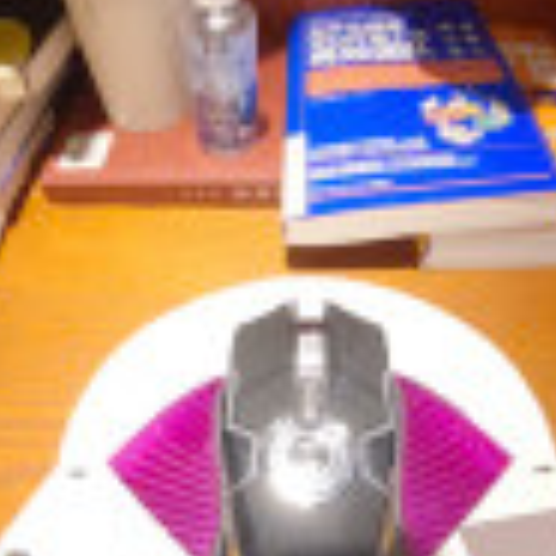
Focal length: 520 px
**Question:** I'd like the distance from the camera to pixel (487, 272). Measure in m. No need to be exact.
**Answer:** Around 0.28 metres

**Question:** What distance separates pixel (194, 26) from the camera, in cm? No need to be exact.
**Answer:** Around 24 centimetres

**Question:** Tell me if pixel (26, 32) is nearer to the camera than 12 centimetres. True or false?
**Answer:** False

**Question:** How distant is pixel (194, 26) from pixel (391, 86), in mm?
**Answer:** Around 126 millimetres

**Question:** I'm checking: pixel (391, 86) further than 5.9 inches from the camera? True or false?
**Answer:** True

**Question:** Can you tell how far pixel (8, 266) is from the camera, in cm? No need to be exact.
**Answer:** Around 30 centimetres

